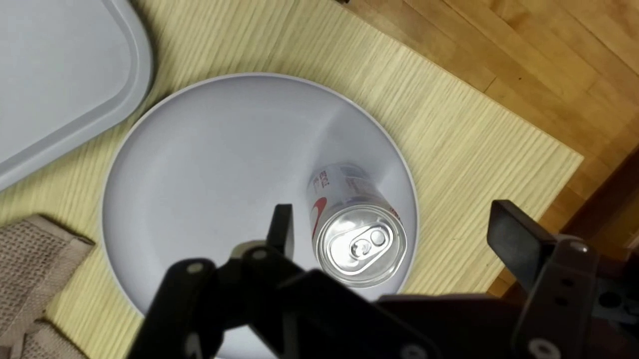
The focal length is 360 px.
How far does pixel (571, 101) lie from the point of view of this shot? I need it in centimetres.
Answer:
105.5
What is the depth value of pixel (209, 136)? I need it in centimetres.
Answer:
29.5
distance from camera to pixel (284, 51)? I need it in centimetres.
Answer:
28.5
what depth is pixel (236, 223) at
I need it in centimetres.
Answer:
31.9
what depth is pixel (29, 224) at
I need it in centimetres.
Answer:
29.9
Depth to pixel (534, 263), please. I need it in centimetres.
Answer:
12.6
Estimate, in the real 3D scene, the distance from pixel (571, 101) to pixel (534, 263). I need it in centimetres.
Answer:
115.8
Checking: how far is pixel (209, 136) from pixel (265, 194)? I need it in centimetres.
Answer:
6.7
